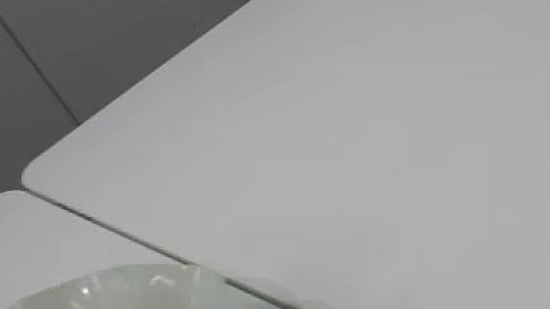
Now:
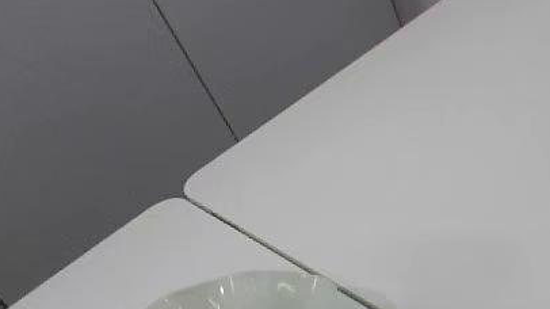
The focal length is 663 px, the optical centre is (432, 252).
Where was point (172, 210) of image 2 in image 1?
[9, 204]
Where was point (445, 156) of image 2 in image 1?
[325, 131]
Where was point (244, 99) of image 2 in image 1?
[79, 75]
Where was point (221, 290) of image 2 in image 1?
[85, 291]
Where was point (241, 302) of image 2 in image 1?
[112, 303]
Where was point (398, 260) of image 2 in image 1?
[288, 244]
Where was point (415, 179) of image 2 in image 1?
[295, 156]
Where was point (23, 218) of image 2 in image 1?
out of view
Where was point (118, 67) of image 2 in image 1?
out of view
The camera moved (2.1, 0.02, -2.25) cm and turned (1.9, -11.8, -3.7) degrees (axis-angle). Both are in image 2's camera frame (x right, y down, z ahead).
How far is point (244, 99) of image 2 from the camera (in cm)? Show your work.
In image 1: (79, 75)
Lens distortion: small
Without the rotation = (79, 75) rotated by (-1.9, 11.8, 3.7) degrees = (251, 95)
Shift in x = 251 − 244 = 7 px, too small to triangulate
Estimated depth ≈ 112.2 cm
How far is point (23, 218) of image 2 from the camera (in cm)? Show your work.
In image 1: out of view, so can't triangulate
Estimated depth ≈ 94.8 cm
